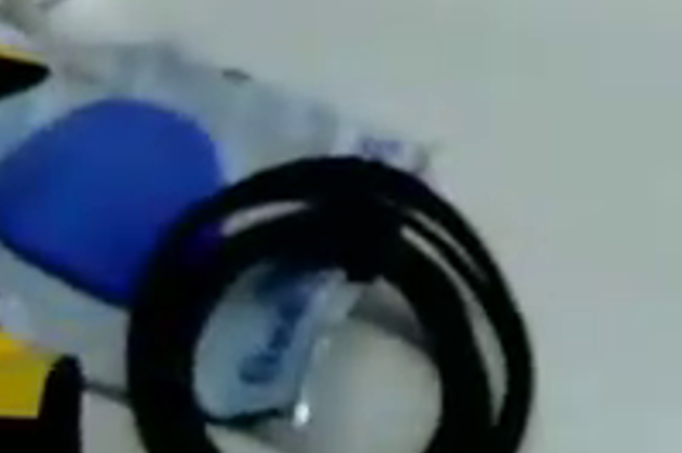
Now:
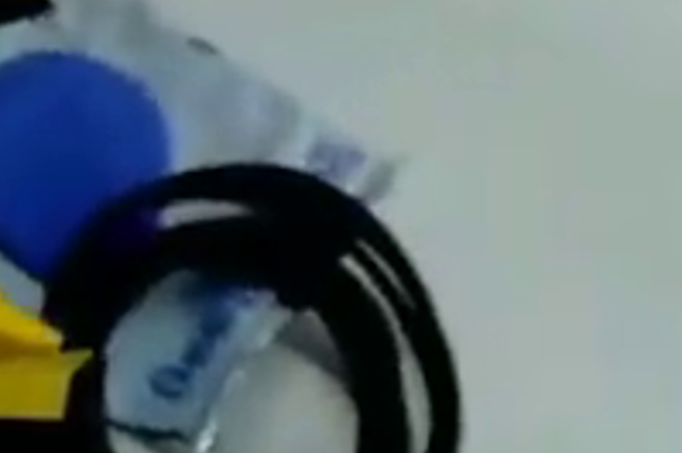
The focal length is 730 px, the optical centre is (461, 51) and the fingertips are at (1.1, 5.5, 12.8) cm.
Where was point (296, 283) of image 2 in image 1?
[362, 257]
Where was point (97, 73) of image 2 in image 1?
[147, 114]
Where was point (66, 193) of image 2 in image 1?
[132, 224]
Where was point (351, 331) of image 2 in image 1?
[420, 292]
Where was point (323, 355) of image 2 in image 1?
[399, 320]
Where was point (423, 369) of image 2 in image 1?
[490, 315]
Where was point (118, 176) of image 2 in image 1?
[177, 199]
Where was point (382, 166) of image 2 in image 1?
[421, 151]
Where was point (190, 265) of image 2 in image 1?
[259, 262]
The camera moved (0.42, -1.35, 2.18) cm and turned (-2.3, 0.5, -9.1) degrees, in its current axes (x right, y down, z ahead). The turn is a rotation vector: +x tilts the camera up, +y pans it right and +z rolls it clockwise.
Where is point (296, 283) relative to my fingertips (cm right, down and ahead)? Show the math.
In image 1: (362, 257)
Lens distortion: too large to triangulate
Estimated depth ≈ 16.5 cm
Right of the camera ≈ -4.0 cm
Down from the camera ≈ 5.5 cm
From the fingertips = (right, down, depth) − fingertips = (-4.0, 5.5, 16.5) − (1.1, 5.5, 12.8) = (-5.1, 0.0, 3.7) cm
Between the fingers? no
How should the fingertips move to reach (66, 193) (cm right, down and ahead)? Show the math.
In image 1: (132, 224)
Lens distortion: too large to triangulate
Estimated depth ≈ 18.9 cm
Right of the camera ≈ -11.6 cm
Down from the camera ≈ 4.2 cm
From the fingertips = (right, down, depth) − fingertips = (-11.6, 4.2, 18.9) − (1.1, 5.5, 12.8) = (-12.7, -1.3, 6.1) cm
Between the fingers? no
